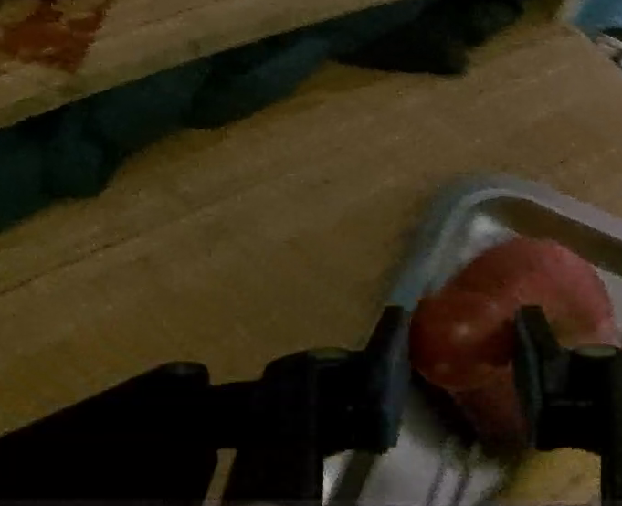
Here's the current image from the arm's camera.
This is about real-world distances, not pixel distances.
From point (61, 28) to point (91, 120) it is 3.8 centimeters.
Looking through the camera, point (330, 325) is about 26.9 centimeters away.
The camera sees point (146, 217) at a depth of 28.6 centimeters.
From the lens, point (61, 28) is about 24.4 centimeters away.
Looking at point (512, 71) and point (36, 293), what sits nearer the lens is point (36, 293).
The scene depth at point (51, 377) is 24.8 centimeters.
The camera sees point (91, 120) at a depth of 26.0 centimeters.
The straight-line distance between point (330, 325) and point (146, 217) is 9.1 centimeters.
